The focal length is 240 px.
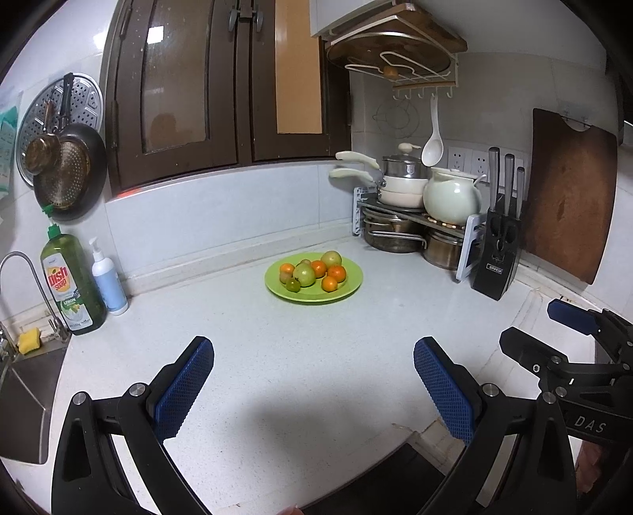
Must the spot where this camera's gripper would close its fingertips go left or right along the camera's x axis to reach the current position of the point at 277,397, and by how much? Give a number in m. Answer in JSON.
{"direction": "left", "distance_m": 0.049}

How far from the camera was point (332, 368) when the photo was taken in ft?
1.106

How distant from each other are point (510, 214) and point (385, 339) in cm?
37.0

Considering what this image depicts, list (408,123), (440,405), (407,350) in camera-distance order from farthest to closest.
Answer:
(408,123)
(407,350)
(440,405)

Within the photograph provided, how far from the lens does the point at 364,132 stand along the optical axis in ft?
2.358

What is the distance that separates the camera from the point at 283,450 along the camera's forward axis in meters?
0.221

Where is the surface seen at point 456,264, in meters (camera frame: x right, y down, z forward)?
(0.390, -0.011, 0.581)

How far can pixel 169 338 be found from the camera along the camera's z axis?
1.266ft

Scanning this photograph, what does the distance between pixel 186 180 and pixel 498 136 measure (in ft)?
2.789

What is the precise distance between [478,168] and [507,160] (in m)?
0.286

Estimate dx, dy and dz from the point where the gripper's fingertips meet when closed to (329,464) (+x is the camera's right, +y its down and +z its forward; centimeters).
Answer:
(1.8, 18.1, 7.4)

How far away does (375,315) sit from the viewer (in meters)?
0.444

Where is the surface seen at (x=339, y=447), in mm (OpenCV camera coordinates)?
(30, 205, 224)

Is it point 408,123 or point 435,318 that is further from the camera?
point 408,123

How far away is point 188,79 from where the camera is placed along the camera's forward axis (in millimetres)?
445

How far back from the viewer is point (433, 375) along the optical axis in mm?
87

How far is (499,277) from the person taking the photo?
0.437 m

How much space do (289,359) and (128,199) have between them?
509 mm

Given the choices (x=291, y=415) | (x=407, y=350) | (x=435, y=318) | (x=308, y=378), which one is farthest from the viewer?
(x=435, y=318)

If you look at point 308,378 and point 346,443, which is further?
point 308,378

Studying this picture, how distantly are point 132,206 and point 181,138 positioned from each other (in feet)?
0.740

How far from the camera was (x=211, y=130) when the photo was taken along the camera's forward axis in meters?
0.538

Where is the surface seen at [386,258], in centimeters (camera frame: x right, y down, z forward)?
(20.6, -2.7, 66.5)

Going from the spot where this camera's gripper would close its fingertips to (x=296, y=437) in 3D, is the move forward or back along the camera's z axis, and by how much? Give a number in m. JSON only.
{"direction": "forward", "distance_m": 0.107}

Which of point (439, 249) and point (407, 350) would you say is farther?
point (439, 249)

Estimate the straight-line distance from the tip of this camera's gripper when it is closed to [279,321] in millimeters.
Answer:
320

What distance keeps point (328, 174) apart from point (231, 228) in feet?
1.096
